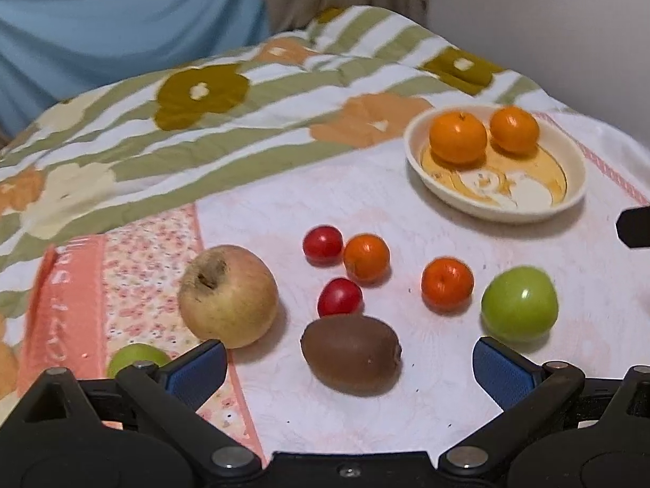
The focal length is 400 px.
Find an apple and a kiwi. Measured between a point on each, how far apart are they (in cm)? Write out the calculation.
Apple: pixel (521, 300), depth ≈ 24.5 cm
Kiwi: pixel (352, 352), depth ≈ 23.9 cm
Offset in the image plane ≈ 11.6 cm
Depth offset = 24.5 - 23.9 = 0.6 cm
Straight-line distance = √(offset in the image plane² + depth offset²) = √(11.6² + 0.6²) = 11.6 cm
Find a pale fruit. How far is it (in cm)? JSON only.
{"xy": [228, 290], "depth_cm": 24.4}
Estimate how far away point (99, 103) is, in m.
0.920
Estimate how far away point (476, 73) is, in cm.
91.0
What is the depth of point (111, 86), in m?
0.942
